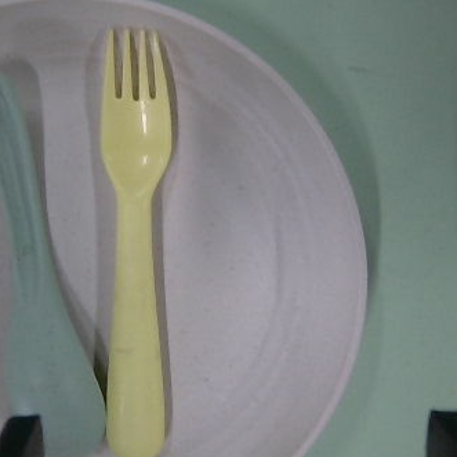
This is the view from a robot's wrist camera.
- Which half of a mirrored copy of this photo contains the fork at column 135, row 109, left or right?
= right
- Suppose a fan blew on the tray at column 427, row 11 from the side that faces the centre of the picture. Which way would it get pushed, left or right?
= right
